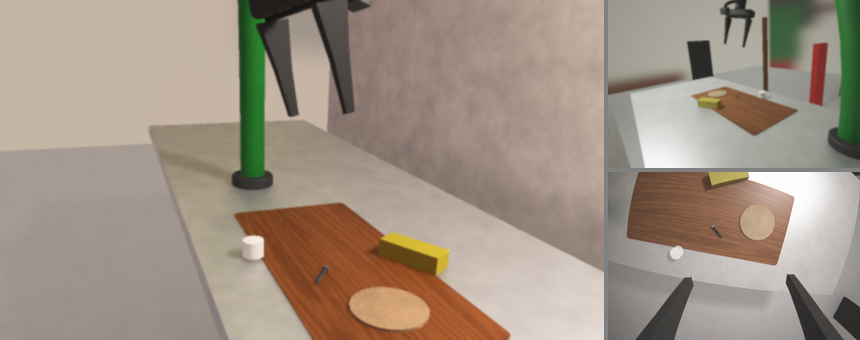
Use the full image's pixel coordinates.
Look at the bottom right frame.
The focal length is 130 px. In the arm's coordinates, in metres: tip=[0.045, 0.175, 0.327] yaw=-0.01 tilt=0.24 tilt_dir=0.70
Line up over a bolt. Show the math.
Bolt: pixel (716, 231)
Going straight down, the gripper lands at: (725, 242)
Error right in the image ≈ -0.022 m
Error up in the image ≈ 0.033 m
Image right, in the arm's axes = (cos(yaw), sin(yaw)) = (cos(-0.01), sin(-0.01)) = (1.000, -0.010)
Image up, in the arm's axes = (-sin(yaw), cos(yaw)) = (0.010, 1.000)
Move = error right × image right + error up × image up = -0.022 × (1.000, -0.010) + 0.033 × (0.010, 1.000) = (-0.022, 0.033) m
Goal = tip + move = (0.045, 0.175) + (-0.022, 0.033) = (0.023, 0.208) m
Length of the move = √((-0.022)² + 0.033²) = 0.040 m
Lined up already (within 0.02 m)? 0.040 ≥ 0.02, so no
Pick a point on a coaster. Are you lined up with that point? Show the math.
Coaster: pixel (757, 222)
Going straight down, the gripper lands at: (725, 242)
Error right in the image ≈ 0.086 m
Error up in the image ≈ 0.051 m
Image right, in the arm's axes = (cos(yaw), sin(yaw)) = (cos(-0.01), sin(-0.01)) = (1.000, -0.010)
Image up, in the arm's axes = (-sin(yaw), cos(yaw)) = (0.010, 1.000)
Move = error right × image right + error up × image up = 0.086 × (1.000, -0.010) + 0.051 × (0.010, 1.000) = (0.087, 0.050) m
Goal = tip + move = (0.045, 0.175) + (0.087, 0.050) = (0.132, 0.225) m
Length of the move = √(0.087² + 0.050²) = 0.100 m
Lined up (within 0.02 m)? 0.100 ≥ 0.02, so no
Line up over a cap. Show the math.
Cap: pixel (676, 252)
Going straight down, the gripper lands at: (725, 242)
Error right in the image ≈ -0.130 m
Error up in the image ≈ -0.008 m
Image right, in the arm's axes = (cos(yaw), sin(yaw)) = (cos(-0.01), sin(-0.01)) = (1.000, -0.010)
Image up, in the arm's axes = (-sin(yaw), cos(yaw)) = (0.010, 1.000)
Move = error right × image right + error up × image up = -0.130 × (1.000, -0.010) + (-0.008) × (0.010, 1.000) = (-0.130, -0.007) m
Goal = tip + move = (0.045, 0.175) + (-0.130, -0.007) = (-0.085, 0.168) m
Length of the move = √((-0.130)² + (-0.007)²) = 0.130 m
Lined up already (within 0.02 m)? 0.130 ≥ 0.02, so no
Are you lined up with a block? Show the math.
Block: pixel (727, 177)
Going straight down, the gripper lands at: (725, 242)
Error right in the image ≈ 0.008 m
Error up in the image ≈ 0.167 m
Image right, in the arm's axes = (cos(yaw), sin(yaw)) = (cos(-0.01), sin(-0.01)) = (1.000, -0.010)
Image up, in the arm's axes = (-sin(yaw), cos(yaw)) = (0.010, 1.000)
Move = error right × image right + error up × image up = 0.008 × (1.000, -0.010) + 0.167 × (0.010, 1.000) = (0.010, 0.167) m
Goal = tip + move = (0.045, 0.175) + (0.010, 0.167) = (0.055, 0.342) m
Length of the move = √(0.010² + 0.167²) = 0.167 m
Lined up (within 0.02 m)? 0.167 ≥ 0.02, so no
